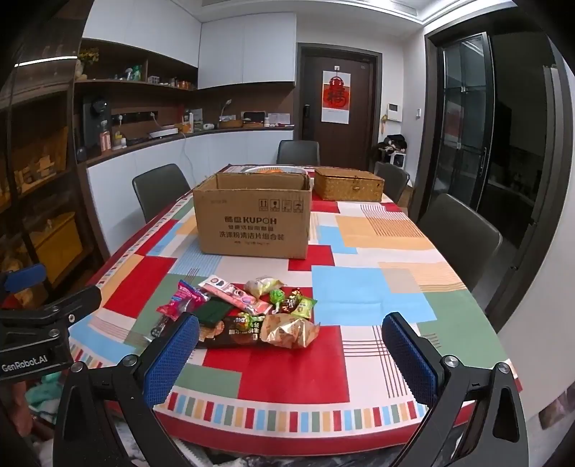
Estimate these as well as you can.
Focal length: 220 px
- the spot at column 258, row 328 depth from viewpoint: 11.4 in
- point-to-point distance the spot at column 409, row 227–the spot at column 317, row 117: 87.0 in
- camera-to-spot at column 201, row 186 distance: 16.9 in
